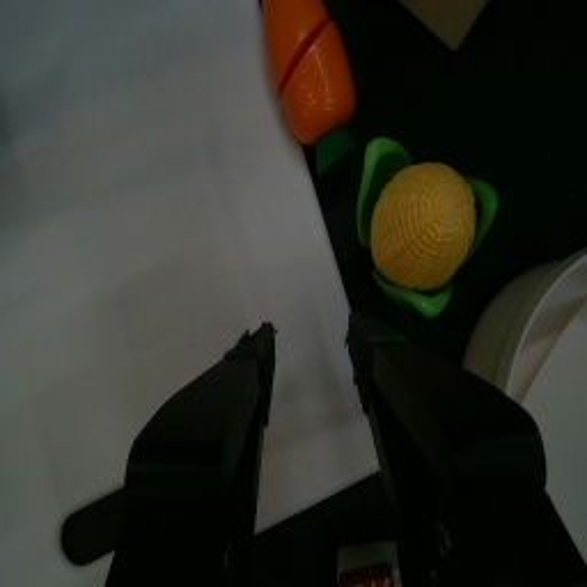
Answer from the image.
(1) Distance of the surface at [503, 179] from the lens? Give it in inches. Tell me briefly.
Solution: The depth is 7.5 inches.
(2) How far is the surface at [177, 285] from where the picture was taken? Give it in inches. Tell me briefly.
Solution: The surface at [177, 285] sits about 7.2 inches away.
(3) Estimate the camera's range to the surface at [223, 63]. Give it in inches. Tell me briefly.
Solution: 7.5 inches or so.
